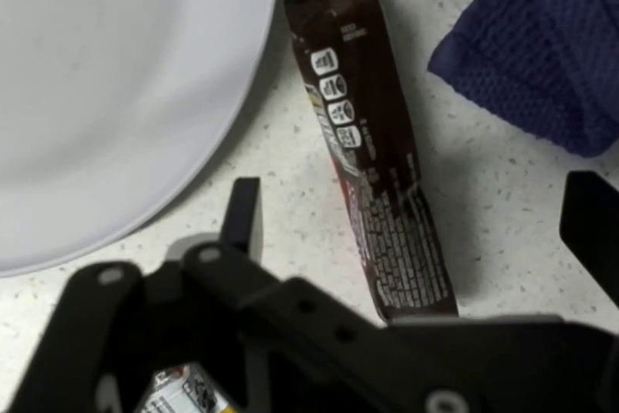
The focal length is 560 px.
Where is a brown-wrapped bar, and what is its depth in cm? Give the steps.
Position in the image: (374, 155)
Endpoints: (330, 157), (414, 136)
Apparent size = sqrt((414 - 330)^2 + (157 - 136)^2) = 87 px
Real size: about 2.9 cm
Depth = focal length * real size / apparent size = 560 * 2.9 / 87 = 18.7 cm
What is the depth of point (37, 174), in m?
0.214
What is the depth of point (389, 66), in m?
0.179
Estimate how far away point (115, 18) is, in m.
0.194
